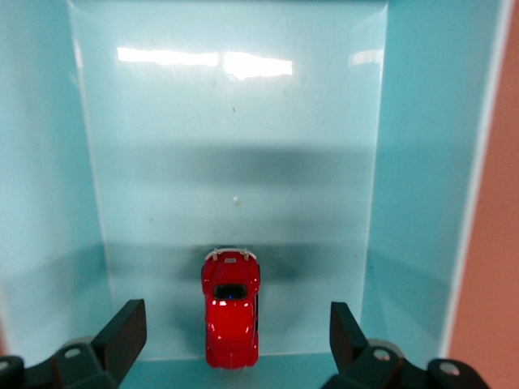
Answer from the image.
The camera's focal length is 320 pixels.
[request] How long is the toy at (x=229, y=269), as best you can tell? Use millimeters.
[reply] 90 millimeters end to end.
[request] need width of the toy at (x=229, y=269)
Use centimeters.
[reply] I'd estimate 3.8 centimeters.
